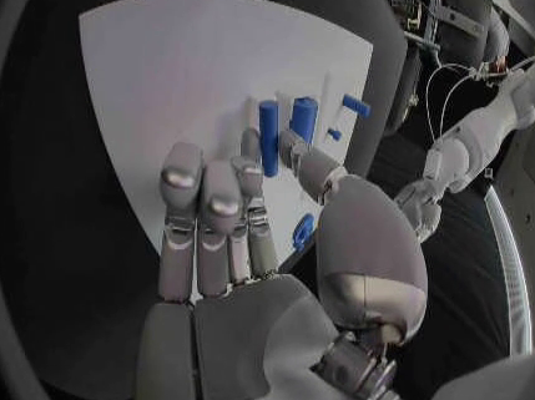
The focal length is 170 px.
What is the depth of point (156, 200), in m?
0.11
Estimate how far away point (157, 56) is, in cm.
7.3
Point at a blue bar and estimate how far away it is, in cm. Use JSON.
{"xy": [362, 109], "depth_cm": 22.2}
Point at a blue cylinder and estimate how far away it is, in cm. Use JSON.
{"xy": [303, 109], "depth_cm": 14.7}
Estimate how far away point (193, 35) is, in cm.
8.3
